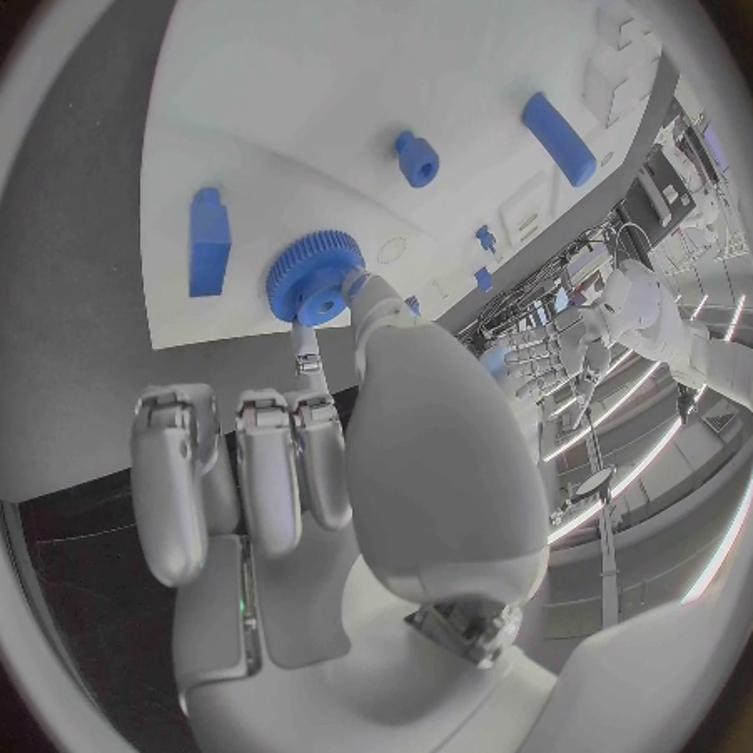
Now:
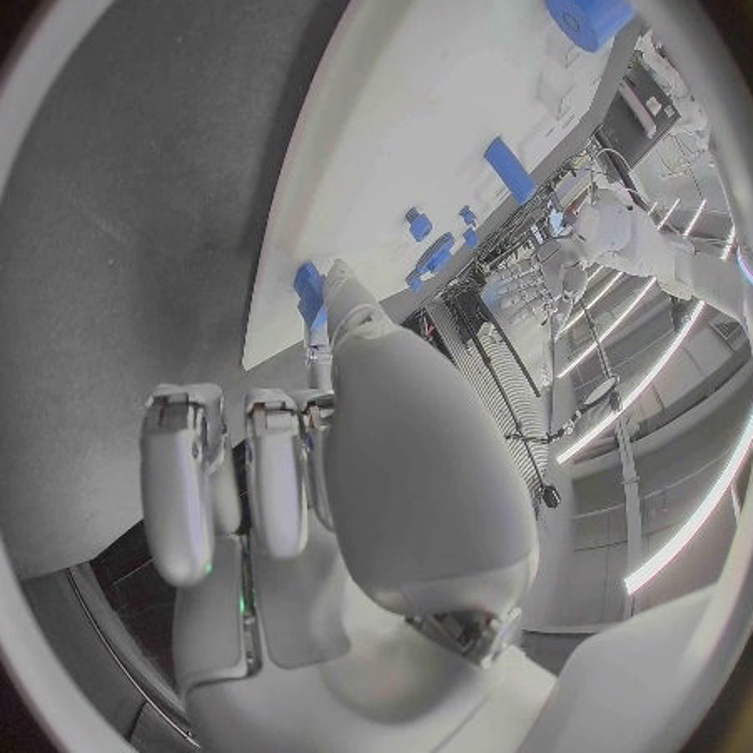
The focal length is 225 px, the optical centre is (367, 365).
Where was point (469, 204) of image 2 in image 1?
[490, 225]
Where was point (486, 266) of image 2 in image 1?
[489, 331]
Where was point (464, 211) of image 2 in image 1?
[483, 232]
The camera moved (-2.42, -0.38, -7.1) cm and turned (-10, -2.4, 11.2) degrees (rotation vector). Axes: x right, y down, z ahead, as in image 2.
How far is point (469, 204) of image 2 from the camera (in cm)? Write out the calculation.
Match in image 1: (490, 225)
Lens distortion: too large to triangulate
Depth by eye ≈ 22.4 cm
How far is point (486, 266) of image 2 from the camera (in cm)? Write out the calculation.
Match in image 1: (489, 331)
Lens distortion: too large to triangulate
Depth by eye ≈ 74.4 cm
